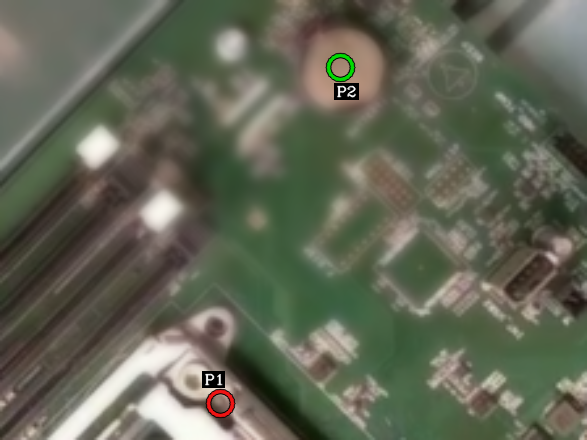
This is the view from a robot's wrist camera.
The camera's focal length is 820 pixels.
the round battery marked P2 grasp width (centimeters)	2.1
